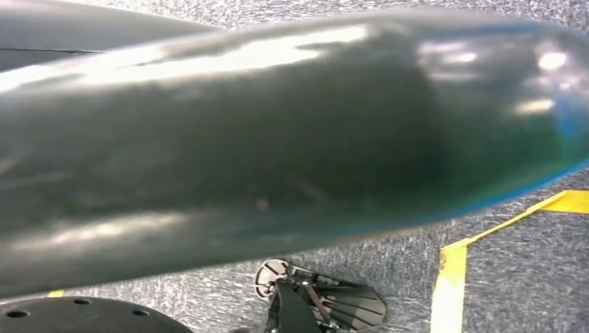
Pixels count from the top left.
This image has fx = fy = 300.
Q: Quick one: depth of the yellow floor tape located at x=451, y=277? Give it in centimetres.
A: 22.1 centimetres
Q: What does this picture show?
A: It shows a close view of a glossy dark rounded object above a grey carpet-like surface marked with yellow tape.
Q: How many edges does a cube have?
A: Twelve edges.
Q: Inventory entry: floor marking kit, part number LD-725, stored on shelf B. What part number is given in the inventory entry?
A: The part number is LD-725.
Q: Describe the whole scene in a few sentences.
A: A large, shiny dark object with a rounded end and a green and blue tint stretches across the view. Behind it is a speckled grey surface like carpet, with strips of yellow tape on the right. Dark mechanical-looking parts show along the bottom edge.
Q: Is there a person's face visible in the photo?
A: No, there isn't.
